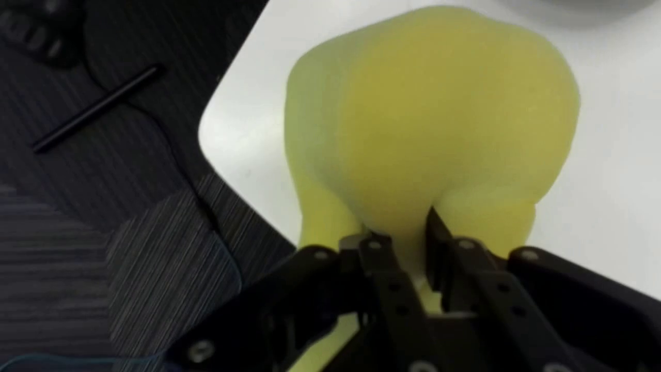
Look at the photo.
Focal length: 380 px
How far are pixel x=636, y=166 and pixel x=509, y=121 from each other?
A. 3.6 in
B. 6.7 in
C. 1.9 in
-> B
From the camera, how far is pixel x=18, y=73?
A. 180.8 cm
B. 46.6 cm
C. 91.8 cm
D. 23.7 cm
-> C
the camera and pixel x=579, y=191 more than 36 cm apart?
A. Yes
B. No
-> B
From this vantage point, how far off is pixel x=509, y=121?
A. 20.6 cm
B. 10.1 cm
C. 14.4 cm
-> C
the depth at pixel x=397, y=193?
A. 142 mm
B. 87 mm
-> A
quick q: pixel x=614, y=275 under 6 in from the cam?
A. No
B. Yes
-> A
